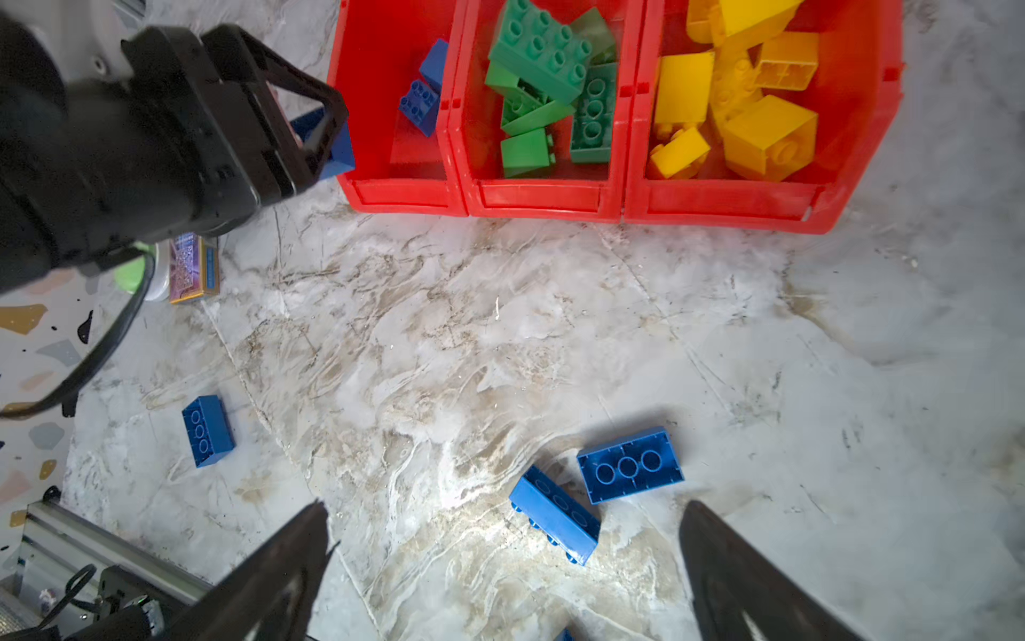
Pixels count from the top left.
[request] If the blue brick near (211,442) were shoved sideways into the green brick near (596,105), which side of the blue brick near (211,442) would take the hit, left or right, as the camera sees it?
[reply] Right.
[request] Imagine a barrier running down the left edge of the frame. Which would be nearer to it sideways, the green brick near (596,105) or the blue brick near (211,442)?
[reply] The blue brick.
